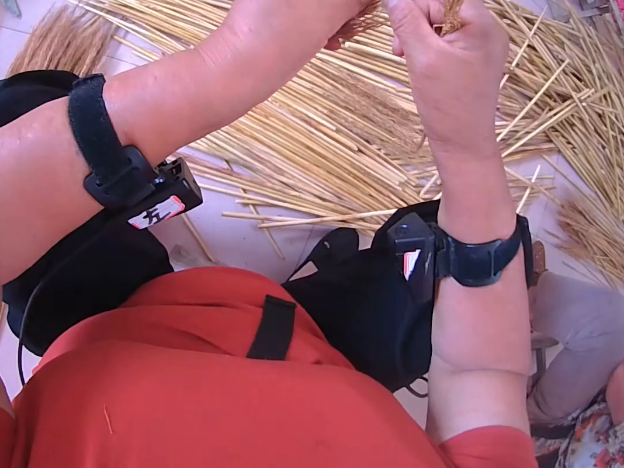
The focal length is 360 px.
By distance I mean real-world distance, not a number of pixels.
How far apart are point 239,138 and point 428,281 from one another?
1.417ft

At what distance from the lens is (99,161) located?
155 mm

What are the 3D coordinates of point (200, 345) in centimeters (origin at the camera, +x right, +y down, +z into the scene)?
(-8.1, 8.7, 25.7)

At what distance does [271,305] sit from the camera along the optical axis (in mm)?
337

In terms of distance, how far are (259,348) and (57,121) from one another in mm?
221

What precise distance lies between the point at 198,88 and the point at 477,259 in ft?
0.705

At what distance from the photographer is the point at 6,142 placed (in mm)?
129

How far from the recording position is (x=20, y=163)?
5.18 inches

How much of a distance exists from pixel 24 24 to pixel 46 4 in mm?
67

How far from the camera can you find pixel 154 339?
0.787 feet

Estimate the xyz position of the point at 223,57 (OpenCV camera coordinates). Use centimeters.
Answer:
(-4.2, -8.8, 16.0)

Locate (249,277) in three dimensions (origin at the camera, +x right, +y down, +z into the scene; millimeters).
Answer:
(-65, 47, 382)

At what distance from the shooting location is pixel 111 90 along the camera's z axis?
0.150 metres

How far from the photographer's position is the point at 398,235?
0.261m

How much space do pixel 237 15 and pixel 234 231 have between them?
20.09 inches

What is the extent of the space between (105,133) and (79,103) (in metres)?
0.022

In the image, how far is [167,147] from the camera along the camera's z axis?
17.4 cm

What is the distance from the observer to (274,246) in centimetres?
66.7
